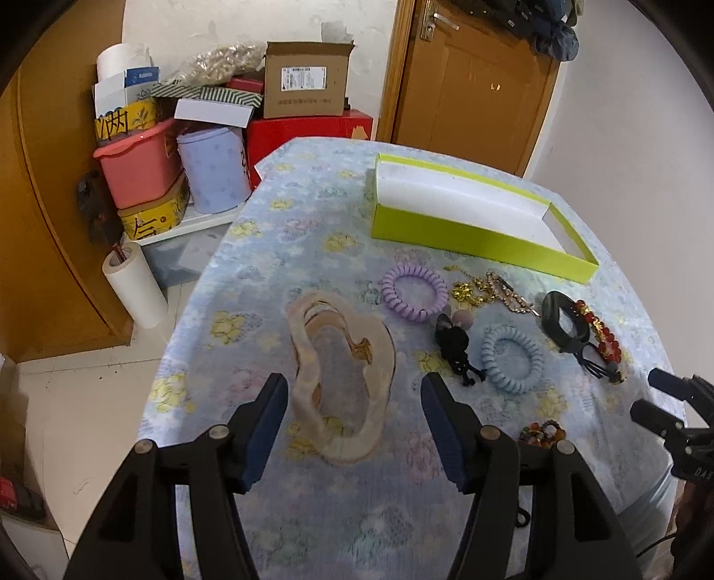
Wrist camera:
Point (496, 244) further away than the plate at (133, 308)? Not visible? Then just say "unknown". unknown
Find the depth of the pink bobble at (462, 319). Use a full sentence. Not visible? Then just say "unknown". The camera sees the pink bobble at (462, 319) at a depth of 175 millimetres.
